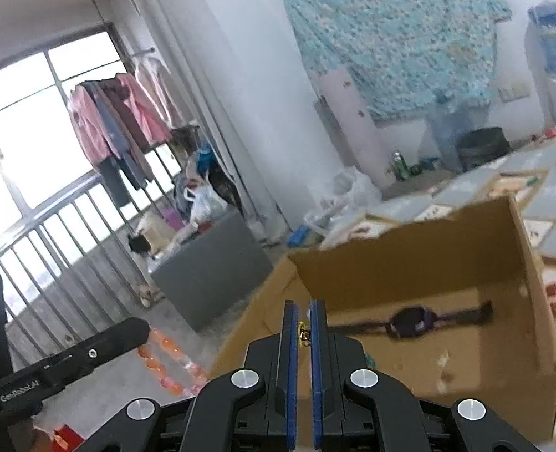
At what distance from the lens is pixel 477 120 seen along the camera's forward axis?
5.410 ft

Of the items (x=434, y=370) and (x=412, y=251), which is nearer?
(x=434, y=370)

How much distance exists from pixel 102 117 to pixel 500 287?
7.396ft

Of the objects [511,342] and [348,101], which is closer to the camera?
[511,342]

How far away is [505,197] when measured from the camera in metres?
0.287

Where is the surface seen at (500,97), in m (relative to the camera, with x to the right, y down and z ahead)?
(1.233, -0.734, 1.524)

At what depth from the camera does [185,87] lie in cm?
180.0

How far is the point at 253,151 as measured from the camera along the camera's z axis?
1.951 metres

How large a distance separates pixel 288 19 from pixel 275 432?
7.642 ft

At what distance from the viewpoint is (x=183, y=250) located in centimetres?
157.0

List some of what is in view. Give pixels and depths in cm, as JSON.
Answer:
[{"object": "box", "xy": [411, 264], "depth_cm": 37.6}, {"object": "watch", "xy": [411, 322], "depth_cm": 35.1}, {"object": "grey cabinet", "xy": [212, 275], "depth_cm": 164.7}]

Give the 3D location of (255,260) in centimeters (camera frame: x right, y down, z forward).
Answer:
(-11.7, 17.8, 173.7)

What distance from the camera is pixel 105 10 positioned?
8.360ft

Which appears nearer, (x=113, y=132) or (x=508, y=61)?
(x=508, y=61)

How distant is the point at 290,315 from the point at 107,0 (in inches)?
146.21

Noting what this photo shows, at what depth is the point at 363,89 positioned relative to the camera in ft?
6.386

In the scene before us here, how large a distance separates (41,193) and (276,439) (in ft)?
9.046

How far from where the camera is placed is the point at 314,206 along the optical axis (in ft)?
6.419
